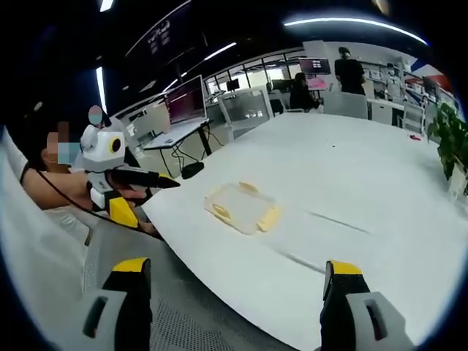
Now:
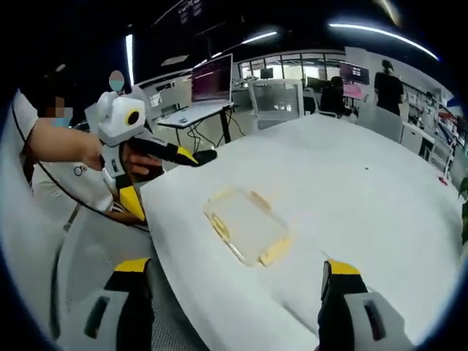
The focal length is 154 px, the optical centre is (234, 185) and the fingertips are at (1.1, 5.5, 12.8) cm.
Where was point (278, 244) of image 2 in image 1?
[270, 213]
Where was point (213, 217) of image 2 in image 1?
[214, 207]
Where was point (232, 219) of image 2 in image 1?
[229, 205]
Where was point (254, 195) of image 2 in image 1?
[242, 185]
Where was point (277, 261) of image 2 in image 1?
[273, 226]
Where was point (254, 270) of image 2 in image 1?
[256, 237]
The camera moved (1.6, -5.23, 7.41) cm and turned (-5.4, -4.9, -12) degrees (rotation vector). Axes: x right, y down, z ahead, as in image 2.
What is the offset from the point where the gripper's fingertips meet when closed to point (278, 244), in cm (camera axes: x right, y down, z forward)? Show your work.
In image 1: (270, 213)
Lens distortion: too large to triangulate
Estimated depth ≈ 24.4 cm
Right of the camera ≈ 7.5 cm
Down from the camera ≈ 10.2 cm
Offset = (right, down, depth) - fingertips = (7.5, 10.2, 24.4) - (1.1, 5.5, 12.8) = (6.4, 4.7, 11.6) cm
Between the fingers? no
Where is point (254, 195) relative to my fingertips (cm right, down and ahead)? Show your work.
In image 1: (242, 185)
Lens distortion: small
Corrected for the turn = (242, 185) rotated by (5.4, 4.9, 12) degrees = (257, 174)
Parallax in y = 174 - 195 = -21 px
Pixels from centre = 174 - 185 = -11 px
Depth = (focal length · move down - pixels from centre · move ahead) / parallax = (154 · (-5.23) - (-11) · 7.41) / (-21) = (-805.42 - (-81.51)) / (-21) = -723.91 / (-21) = 34.5 cm
Right of the camera ≈ 4.3 cm
Down from the camera ≈ 2.3 cm
Offset = (right, down, depth) - fingertips = (4.3, 2.3, 34.5) - (1.1, 5.5, 12.8) = (3.2, -3.2, 21.7) cm
Between the fingers? no
